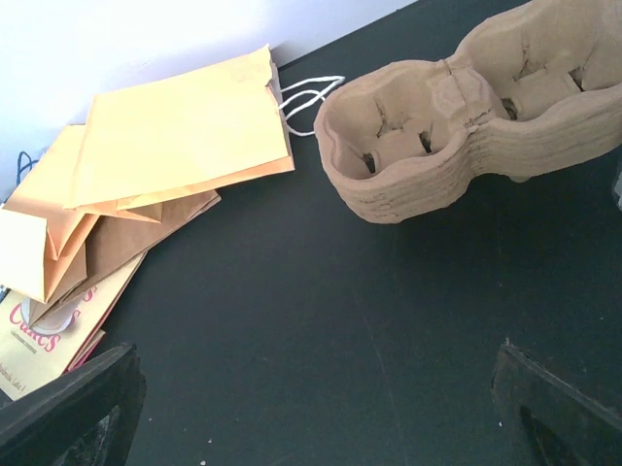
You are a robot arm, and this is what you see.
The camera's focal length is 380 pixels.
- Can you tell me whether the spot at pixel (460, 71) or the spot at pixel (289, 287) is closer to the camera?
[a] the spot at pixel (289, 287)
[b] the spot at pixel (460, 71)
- [b]
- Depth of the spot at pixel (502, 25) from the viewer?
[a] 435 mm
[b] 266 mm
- [b]
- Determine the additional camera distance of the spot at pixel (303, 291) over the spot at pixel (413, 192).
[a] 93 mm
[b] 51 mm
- [a]
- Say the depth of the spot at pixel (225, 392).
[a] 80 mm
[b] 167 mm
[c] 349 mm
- [c]
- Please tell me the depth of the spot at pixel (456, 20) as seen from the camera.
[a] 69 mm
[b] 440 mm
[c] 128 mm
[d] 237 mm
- [b]
